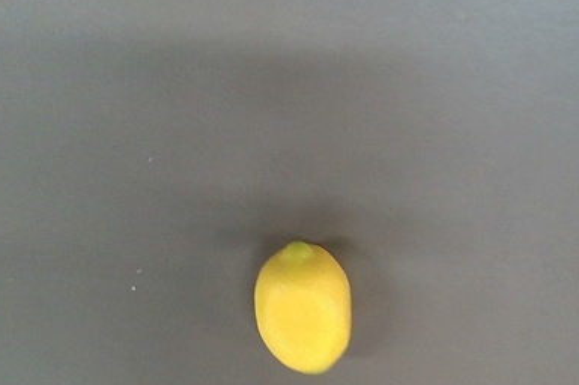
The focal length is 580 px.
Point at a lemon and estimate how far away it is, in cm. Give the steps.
Pixel: (303, 295)
Endpoints: (303, 242), (303, 372)
Size in the image = 372 - 242 = 130 px
True size ~ 8.2 cm
Depth = focal length * true size / size in the image = 580 * 8.2 / 130 = 36.6 cm
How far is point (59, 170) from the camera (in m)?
0.395
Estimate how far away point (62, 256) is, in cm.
41.6
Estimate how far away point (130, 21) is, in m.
0.359
